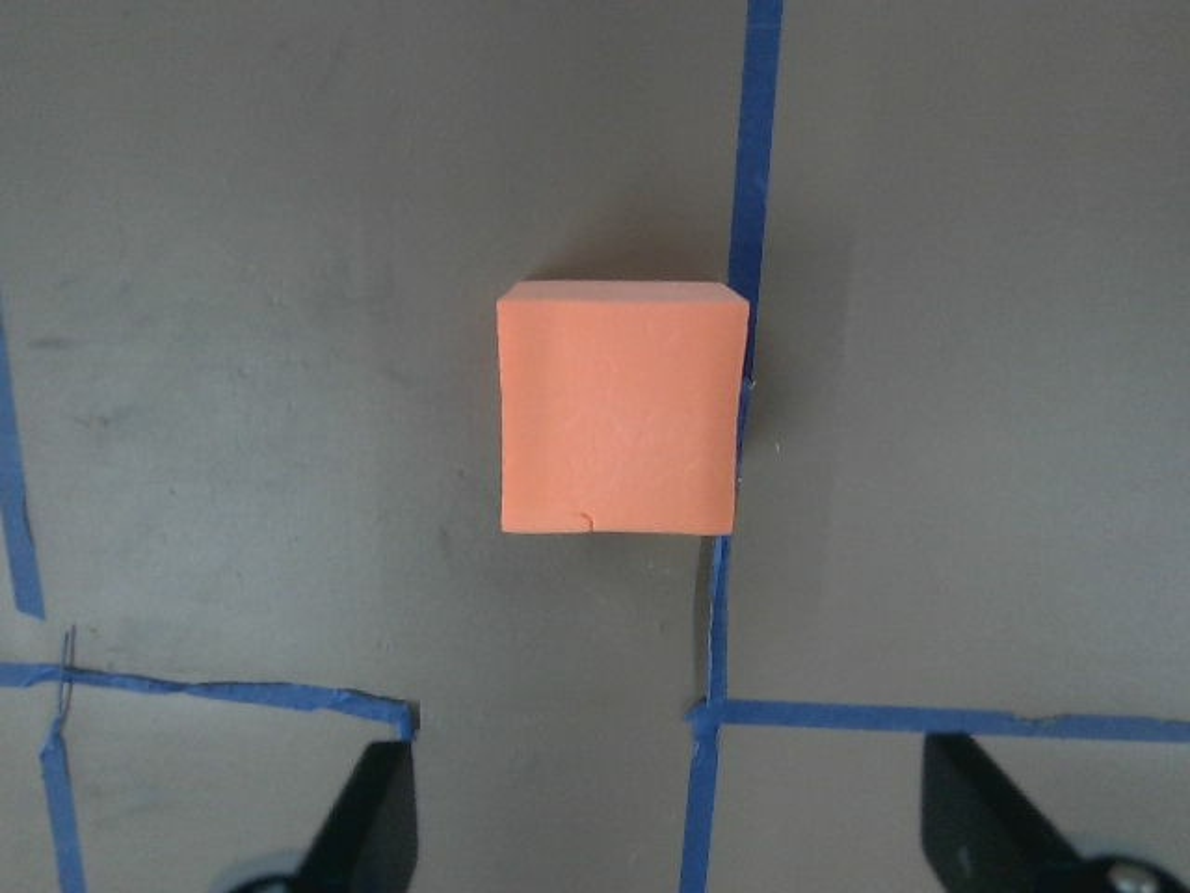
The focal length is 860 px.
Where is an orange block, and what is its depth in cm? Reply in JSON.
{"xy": [618, 371], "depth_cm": 21.3}
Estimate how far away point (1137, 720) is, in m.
0.30
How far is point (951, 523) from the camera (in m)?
0.28
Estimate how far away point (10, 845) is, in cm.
32.9
